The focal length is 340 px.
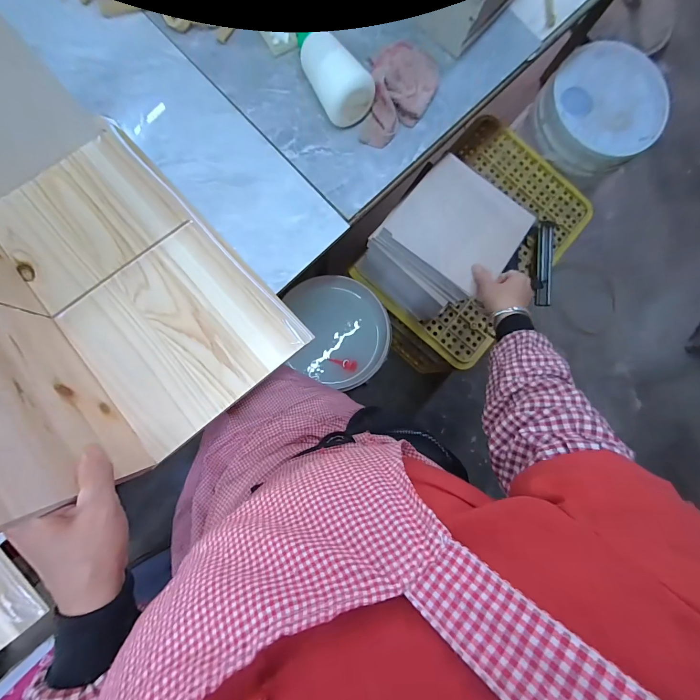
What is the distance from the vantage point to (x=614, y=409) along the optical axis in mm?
1228

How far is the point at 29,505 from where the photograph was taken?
0.749 ft

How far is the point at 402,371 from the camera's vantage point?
1.152m

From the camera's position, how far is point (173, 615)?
225 millimetres

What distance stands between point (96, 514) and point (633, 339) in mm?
1605

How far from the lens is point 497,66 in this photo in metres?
0.488

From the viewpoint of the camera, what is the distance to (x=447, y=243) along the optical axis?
1.946 feet

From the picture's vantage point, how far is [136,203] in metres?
0.404

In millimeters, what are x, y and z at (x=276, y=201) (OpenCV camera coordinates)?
(-93, -188, 436)

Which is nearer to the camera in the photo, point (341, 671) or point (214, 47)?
point (341, 671)

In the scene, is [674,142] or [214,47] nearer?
[214,47]

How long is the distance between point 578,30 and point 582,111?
0.557 meters

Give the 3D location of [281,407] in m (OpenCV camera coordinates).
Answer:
(-0.103, 0.088, 0.524)

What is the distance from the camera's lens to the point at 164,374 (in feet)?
1.284

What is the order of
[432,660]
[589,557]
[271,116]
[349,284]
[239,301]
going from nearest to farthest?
1. [432,660]
2. [589,557]
3. [239,301]
4. [271,116]
5. [349,284]

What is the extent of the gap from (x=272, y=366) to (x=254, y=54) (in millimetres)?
414

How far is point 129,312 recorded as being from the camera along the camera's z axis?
1.289 feet

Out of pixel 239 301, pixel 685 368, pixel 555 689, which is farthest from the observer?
pixel 685 368

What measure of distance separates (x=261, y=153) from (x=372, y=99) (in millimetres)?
156

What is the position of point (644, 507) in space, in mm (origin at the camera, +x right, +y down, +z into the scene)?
(172, 92, 201)

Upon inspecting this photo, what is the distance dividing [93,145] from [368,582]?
0.529m

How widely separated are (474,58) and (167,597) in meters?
0.702

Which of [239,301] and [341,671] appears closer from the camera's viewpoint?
[341,671]
